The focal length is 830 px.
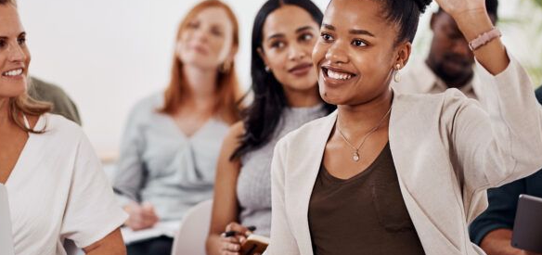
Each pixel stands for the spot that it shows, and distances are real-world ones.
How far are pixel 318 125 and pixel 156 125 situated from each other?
71.1 inches

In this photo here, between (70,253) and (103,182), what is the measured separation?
241mm

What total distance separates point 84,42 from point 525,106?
11.0ft

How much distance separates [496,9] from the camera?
3654mm

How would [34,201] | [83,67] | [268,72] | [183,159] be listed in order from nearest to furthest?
[34,201], [268,72], [183,159], [83,67]

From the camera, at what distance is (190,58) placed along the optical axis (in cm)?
396

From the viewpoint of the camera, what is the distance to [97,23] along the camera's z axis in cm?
466

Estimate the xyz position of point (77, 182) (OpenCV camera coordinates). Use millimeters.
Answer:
(-537, 152, 2286)

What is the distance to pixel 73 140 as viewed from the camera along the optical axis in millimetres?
2338

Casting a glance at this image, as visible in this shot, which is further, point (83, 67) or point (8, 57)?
point (83, 67)

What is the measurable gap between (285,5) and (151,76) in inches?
85.0

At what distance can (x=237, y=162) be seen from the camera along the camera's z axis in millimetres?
2869

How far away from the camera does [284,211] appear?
80.9 inches

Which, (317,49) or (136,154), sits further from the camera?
(136,154)

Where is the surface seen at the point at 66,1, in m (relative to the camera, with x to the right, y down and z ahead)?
(-1.13, -0.69, 4.52)

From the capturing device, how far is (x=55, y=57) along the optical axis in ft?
14.8

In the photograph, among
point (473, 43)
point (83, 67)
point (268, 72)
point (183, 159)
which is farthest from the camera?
point (83, 67)

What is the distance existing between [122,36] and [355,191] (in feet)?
10.1

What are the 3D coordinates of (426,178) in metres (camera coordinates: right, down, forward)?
(0.35, 0.11, 1.86)

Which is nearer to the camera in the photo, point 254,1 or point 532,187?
point 532,187

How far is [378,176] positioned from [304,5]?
3.67 feet

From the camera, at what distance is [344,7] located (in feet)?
6.42

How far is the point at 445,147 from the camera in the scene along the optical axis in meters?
1.88
